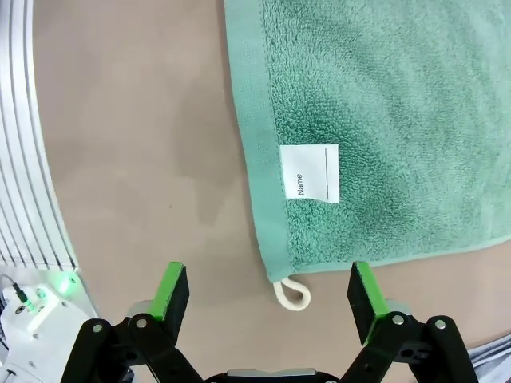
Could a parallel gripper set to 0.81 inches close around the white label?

no

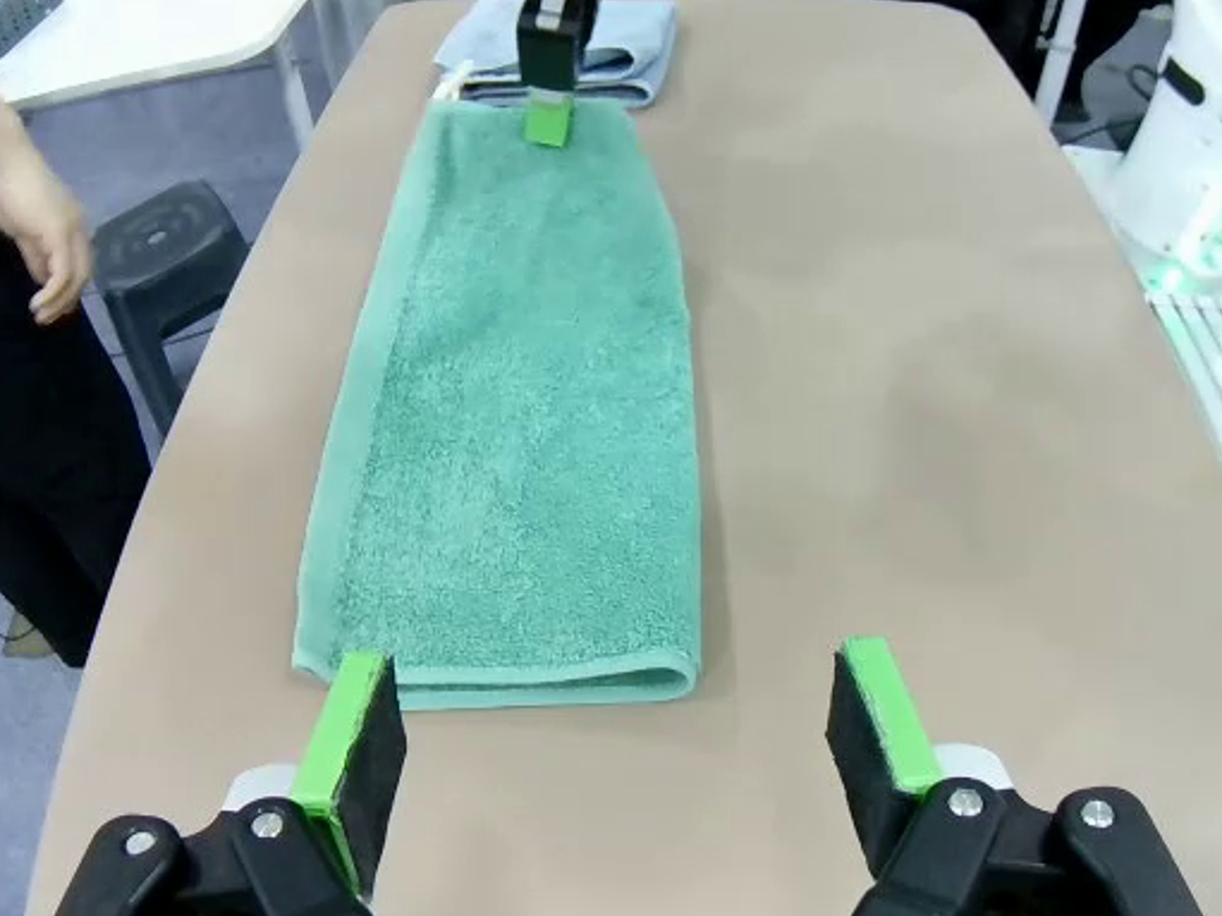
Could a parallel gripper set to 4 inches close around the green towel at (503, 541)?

no

